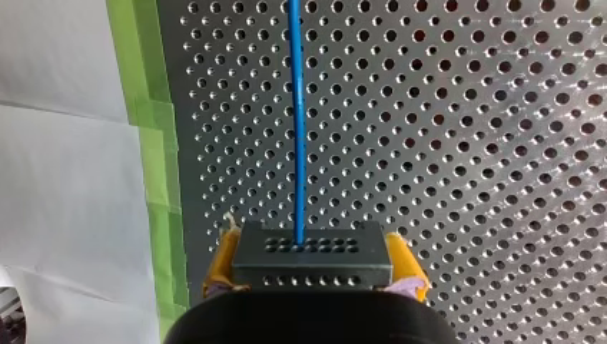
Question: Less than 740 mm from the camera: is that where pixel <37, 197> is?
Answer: Yes

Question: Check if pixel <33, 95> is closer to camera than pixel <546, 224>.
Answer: No

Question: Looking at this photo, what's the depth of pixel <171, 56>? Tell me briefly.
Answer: The depth is 376 mm.

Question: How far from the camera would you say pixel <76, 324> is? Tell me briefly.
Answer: 587 mm from the camera.

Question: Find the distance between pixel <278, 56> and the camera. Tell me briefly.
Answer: The depth is 347 mm.

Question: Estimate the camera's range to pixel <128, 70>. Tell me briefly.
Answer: Somewhere near 394 mm.

